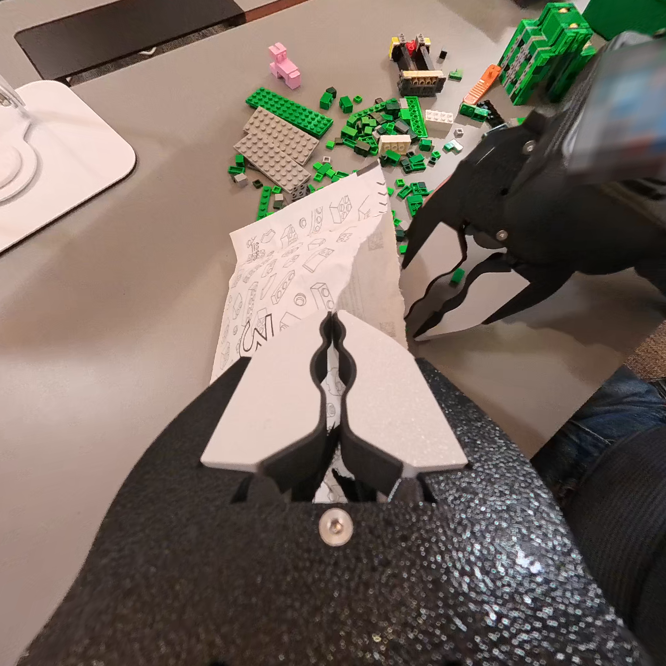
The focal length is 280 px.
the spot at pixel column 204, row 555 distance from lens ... 4.6 cm.
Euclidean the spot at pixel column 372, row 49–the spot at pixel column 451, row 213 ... 35.1 cm.
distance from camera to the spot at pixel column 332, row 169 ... 30.2 cm.
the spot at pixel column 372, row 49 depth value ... 36.2 cm.
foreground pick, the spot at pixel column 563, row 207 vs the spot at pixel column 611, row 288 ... The spot at pixel column 563, row 207.
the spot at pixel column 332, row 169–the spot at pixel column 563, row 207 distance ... 26.0 cm.
